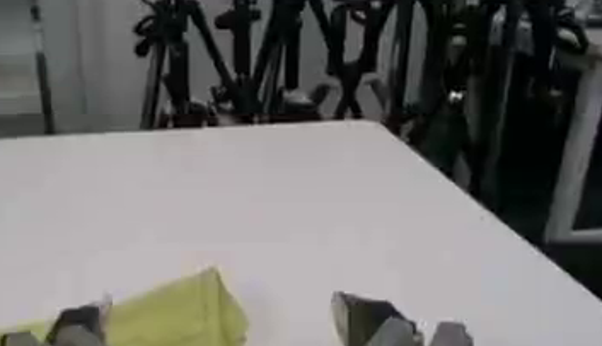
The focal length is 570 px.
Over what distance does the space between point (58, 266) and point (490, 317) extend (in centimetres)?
28.8

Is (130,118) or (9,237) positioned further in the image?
(130,118)

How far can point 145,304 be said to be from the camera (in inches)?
13.53

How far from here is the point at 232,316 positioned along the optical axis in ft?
1.12

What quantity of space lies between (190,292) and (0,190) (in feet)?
0.84

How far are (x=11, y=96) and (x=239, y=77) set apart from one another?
1.588ft

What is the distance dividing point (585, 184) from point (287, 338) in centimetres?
134.3

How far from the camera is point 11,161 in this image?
56.3 cm

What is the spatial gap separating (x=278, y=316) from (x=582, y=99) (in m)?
1.23

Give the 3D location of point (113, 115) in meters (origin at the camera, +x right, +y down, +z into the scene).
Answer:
(-0.554, -0.171, 1.610)

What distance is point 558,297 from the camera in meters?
0.39

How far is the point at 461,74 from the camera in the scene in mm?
1324

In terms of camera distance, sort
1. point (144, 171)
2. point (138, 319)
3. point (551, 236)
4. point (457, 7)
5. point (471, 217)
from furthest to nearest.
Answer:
point (551, 236) → point (457, 7) → point (144, 171) → point (471, 217) → point (138, 319)

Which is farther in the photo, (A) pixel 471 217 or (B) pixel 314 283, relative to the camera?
(A) pixel 471 217

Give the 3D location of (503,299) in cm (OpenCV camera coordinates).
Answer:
(12.7, 8.1, 37.8)

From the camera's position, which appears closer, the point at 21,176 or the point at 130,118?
the point at 21,176

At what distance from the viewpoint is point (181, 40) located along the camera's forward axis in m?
1.11

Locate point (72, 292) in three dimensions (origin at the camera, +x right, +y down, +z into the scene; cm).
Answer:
(-15.1, 7.9, 35.4)

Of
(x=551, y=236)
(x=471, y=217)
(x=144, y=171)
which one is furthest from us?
(x=551, y=236)

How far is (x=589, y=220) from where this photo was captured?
151.8 cm

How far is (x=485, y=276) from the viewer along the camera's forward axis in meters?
0.40

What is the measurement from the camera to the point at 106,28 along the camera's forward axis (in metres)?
1.53

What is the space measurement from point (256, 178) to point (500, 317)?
10.28 inches
